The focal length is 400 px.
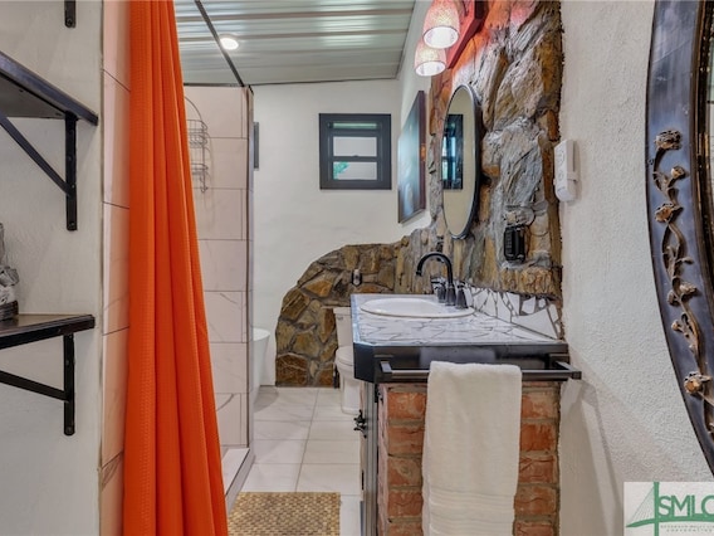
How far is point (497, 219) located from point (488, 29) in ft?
2.51

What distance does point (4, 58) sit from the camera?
1.90ft

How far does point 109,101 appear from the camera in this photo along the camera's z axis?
0.81 meters

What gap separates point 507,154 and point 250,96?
1.53 m

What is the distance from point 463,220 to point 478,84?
1.80ft

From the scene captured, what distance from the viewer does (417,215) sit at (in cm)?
294

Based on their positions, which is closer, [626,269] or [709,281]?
[709,281]

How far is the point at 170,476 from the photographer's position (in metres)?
0.87

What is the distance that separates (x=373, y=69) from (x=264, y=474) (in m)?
3.32

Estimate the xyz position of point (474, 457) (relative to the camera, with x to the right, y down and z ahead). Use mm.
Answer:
(262, 421, 898)

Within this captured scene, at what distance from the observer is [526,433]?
3.33ft

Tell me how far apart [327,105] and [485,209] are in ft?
8.75

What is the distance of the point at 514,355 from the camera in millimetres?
1008

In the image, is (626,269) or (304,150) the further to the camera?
(304,150)

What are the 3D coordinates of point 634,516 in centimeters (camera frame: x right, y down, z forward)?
(53, 47, 77)

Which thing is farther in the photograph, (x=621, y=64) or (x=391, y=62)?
(x=391, y=62)

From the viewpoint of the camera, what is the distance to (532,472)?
1.02 m

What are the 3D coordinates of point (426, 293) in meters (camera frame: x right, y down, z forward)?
(0.44, 0.16, 2.56)

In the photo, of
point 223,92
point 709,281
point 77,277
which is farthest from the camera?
point 223,92

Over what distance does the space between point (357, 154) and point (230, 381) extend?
7.95ft

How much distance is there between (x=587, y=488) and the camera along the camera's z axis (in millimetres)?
920

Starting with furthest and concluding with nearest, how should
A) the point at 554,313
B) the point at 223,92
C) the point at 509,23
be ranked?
the point at 223,92, the point at 509,23, the point at 554,313

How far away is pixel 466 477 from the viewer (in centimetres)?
89
